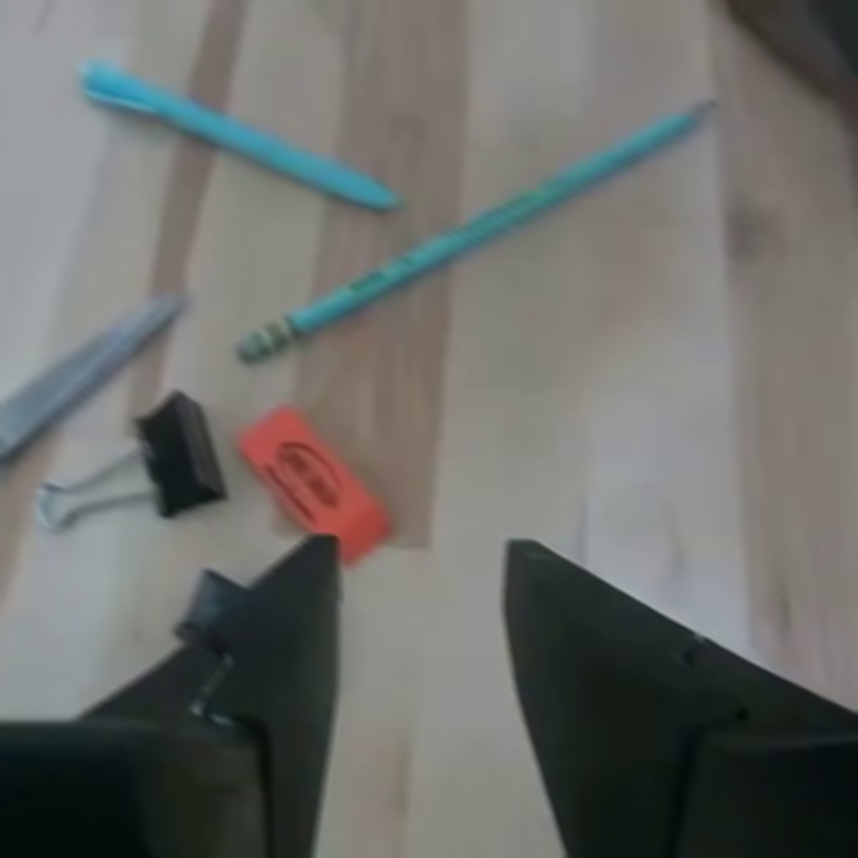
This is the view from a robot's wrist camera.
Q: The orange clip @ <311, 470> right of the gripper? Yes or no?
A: No.
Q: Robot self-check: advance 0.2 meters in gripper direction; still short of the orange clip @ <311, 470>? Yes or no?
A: No.
